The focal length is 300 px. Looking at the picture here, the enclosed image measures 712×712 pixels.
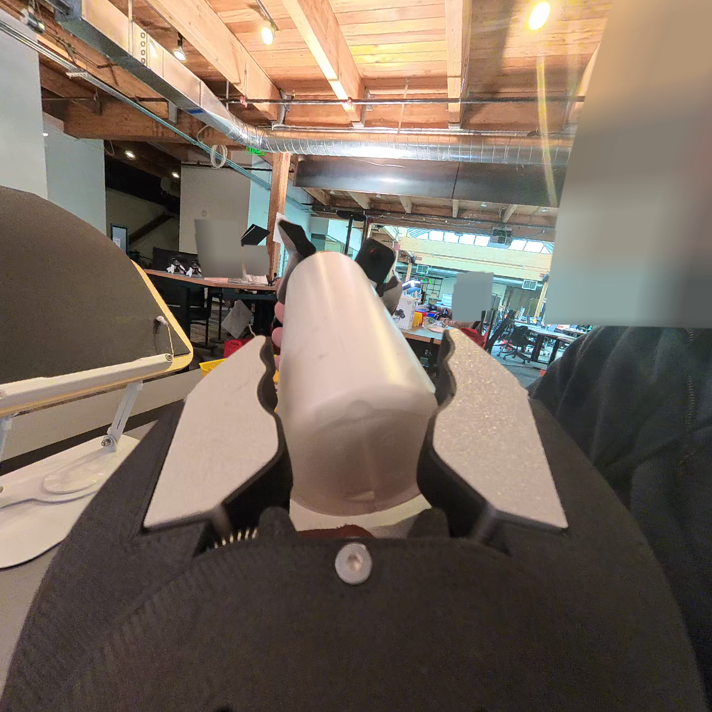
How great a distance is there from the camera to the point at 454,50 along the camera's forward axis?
2.55 m

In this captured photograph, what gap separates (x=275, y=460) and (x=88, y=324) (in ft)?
1.55

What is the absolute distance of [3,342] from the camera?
313 mm

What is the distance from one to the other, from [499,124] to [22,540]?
4.90 metres

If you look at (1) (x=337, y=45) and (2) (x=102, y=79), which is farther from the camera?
(2) (x=102, y=79)

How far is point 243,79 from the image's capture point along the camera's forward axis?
3538mm

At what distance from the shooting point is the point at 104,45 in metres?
2.54

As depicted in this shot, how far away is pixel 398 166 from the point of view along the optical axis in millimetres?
4222

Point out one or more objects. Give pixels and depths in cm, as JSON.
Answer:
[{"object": "white metal bottle", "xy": [346, 385], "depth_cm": 10.3}, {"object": "white stand", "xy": [80, 381], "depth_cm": 34.1}]

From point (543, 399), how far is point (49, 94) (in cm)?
799.6

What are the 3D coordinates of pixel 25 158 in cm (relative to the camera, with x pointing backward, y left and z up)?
(-332.3, 368.2, 220.1)

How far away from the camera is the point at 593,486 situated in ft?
0.21

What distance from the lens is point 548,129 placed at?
11.295 feet

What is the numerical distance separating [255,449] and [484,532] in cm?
5.4

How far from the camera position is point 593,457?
11.61 inches

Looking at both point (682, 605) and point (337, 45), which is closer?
point (682, 605)

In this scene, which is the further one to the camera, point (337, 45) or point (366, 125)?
point (366, 125)

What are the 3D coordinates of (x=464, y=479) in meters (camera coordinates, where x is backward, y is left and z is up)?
(-0.065, -0.024, -0.027)
